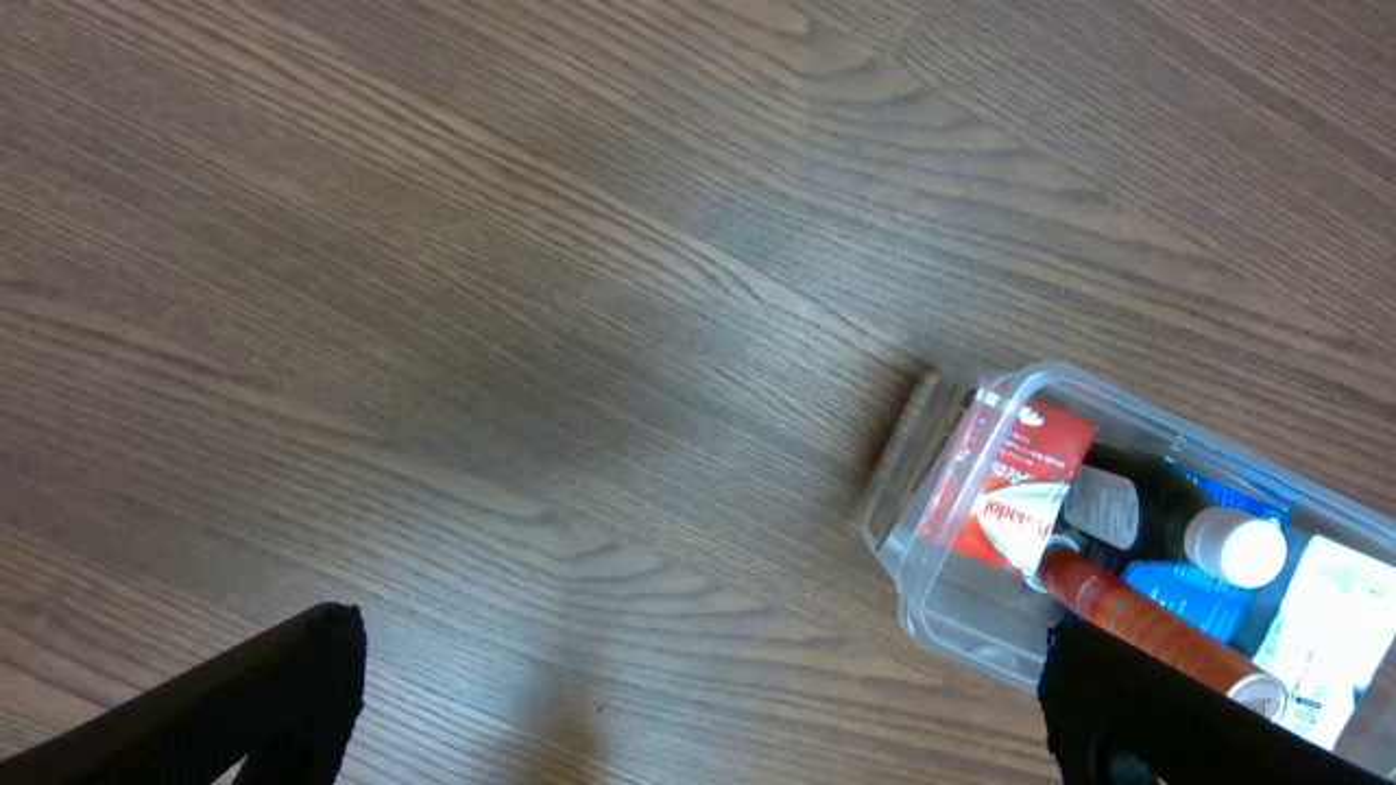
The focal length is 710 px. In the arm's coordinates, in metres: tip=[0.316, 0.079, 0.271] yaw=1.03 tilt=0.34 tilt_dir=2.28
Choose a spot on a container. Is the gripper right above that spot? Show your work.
Container: at (947, 456)
Where the gripper would land: (641, 389)
Gap right in the picture ≈ 0.135 m
Gap up in the picture ≈ -0.023 m
Picture right, in the arm's axes = (cos(yaw), sin(yaw)) = (cos(1.03), sin(1.03)) = (0.515, 0.857)
Picture up, in the arm's axes = (-sin(yaw), cos(yaw)) = (-0.857, 0.515)
Move = gap right × picture right + gap up × picture up = 0.135 × (0.515, 0.857) + (-0.023) × (-0.857, 0.515) = (0.089, 0.104) m
New position = tip + move = (0.316, 0.079) + (0.089, 0.104) = (0.405, 0.183) m
Length of the move = √(0.089² + 0.104²) = 0.137 m
Lined up (within 0.02 m)? 0.137 ≥ 0.02, so no
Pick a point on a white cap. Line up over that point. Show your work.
White cap: at (1233, 541)
Where the gripper would land: (641, 389)
Gap right in the picture ≈ 0.238 m
Gap up in the picture ≈ -0.051 m
Picture right, in the arm's axes = (cos(yaw), sin(yaw)) = (cos(1.03), sin(1.03)) = (0.515, 0.857)
Picture up, in the arm's axes = (-sin(yaw), cos(yaw)) = (-0.857, 0.515)
Move = gap right × picture right + gap up × picture up = 0.238 × (0.515, 0.857) + (-0.051) × (-0.857, 0.515) = (0.166, 0.178) m
New position = tip + move = (0.316, 0.079) + (0.166, 0.178) = (0.482, 0.257) m
Length of the move = √(0.166² + 0.178²) = 0.243 m
Already lined up (within 0.02 m)? 0.243 ≥ 0.02, so no
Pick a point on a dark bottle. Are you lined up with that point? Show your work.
Dark bottle: at (1137, 504)
Where the gripper would land: (641, 389)
Gap right in the picture ≈ 0.232 m
Gap up in the picture ≈ -0.048 m
Picture right, in the arm's axes = (cos(yaw), sin(yaw)) = (cos(1.03), sin(1.03)) = (0.515, 0.857)
Picture up, in the arm's axes = (-sin(yaw), cos(yaw)) = (-0.857, 0.515)
Move = gap right × picture right + gap up × picture up = 0.232 × (0.515, 0.857) + (-0.048) × (-0.857, 0.515) = (0.161, 0.174) m
New position = tip + move = (0.316, 0.079) + (0.161, 0.174) = (0.477, 0.253) m
Length of the move = √(0.161² + 0.174²) = 0.237 m
Lined up (within 0.02 m)? 0.237 ≥ 0.02, so no
